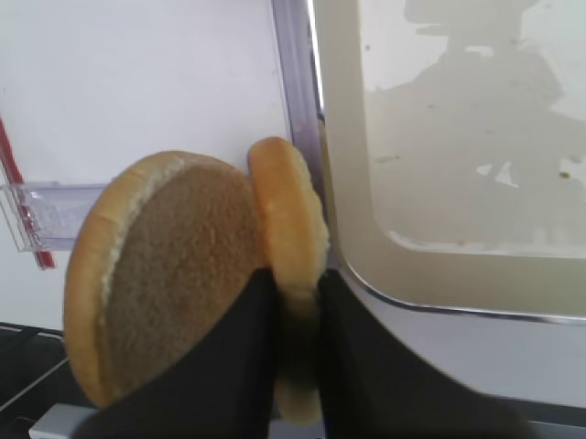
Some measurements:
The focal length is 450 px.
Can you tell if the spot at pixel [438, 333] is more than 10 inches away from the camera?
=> no
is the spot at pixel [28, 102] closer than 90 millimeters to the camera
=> no
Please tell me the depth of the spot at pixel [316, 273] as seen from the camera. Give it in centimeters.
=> about 11 centimeters
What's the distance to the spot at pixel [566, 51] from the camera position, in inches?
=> about 5 inches
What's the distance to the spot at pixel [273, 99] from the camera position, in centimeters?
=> about 18 centimeters
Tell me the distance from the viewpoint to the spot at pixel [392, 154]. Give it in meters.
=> about 0.17 meters
